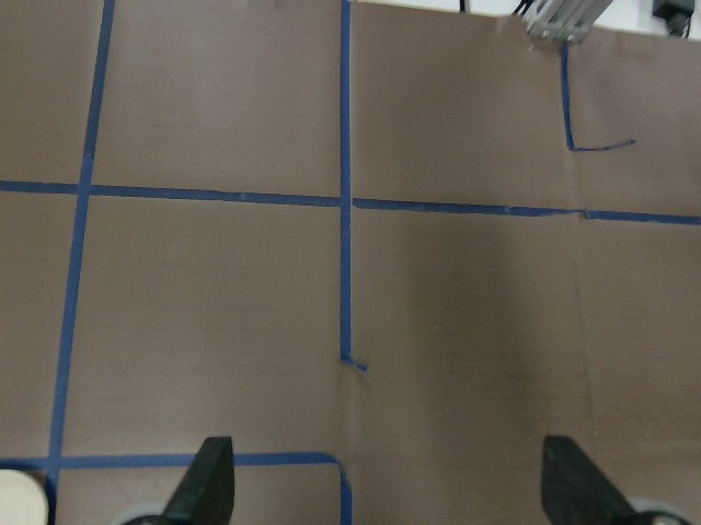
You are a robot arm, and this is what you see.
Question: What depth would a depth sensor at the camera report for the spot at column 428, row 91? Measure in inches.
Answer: The image puts the spot at column 428, row 91 at a depth of 21.1 inches.

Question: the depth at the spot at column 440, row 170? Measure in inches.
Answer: The spot at column 440, row 170 sits 20.4 inches from the camera.

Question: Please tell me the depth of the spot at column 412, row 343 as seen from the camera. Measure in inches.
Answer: Relative to the camera, the spot at column 412, row 343 sits at a depth of 18.7 inches.

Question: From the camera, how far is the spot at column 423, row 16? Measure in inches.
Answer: The spot at column 423, row 16 appears at a camera distance of 22.0 inches.

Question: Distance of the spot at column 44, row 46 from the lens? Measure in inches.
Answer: The range from the camera to the spot at column 44, row 46 is 19.2 inches.

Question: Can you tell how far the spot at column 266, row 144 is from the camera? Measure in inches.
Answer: As far as I can tell, the spot at column 266, row 144 is 19.6 inches from the camera.

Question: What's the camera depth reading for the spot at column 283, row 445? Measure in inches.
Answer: The camera sees the spot at column 283, row 445 at a depth of 17.3 inches.

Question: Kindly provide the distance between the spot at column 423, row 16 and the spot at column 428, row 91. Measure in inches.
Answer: The spot at column 423, row 16 and the spot at column 428, row 91 are 3.6 inches apart.

